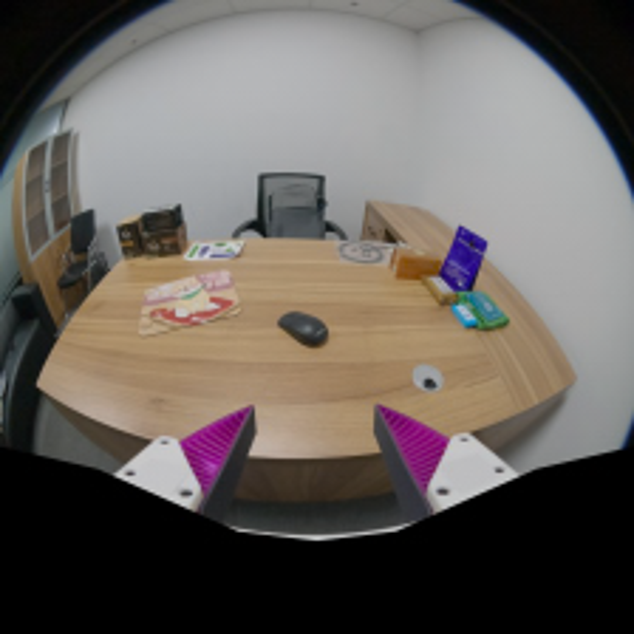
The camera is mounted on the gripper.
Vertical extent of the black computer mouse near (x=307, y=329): 3cm
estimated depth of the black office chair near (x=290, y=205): 133cm
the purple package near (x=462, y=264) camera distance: 66cm
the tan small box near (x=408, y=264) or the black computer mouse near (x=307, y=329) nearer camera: the black computer mouse
